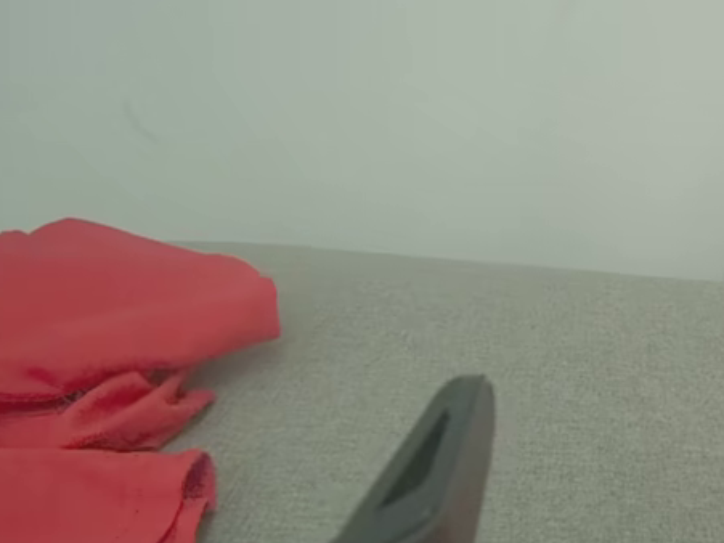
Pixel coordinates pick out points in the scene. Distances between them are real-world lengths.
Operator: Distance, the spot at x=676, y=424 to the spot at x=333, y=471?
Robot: about 12.8 cm
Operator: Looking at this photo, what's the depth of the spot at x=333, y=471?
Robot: about 28.3 cm
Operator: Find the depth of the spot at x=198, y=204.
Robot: about 67.5 cm
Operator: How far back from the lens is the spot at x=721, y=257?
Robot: about 58.3 cm
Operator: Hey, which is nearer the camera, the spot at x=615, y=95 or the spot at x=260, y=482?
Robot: the spot at x=260, y=482
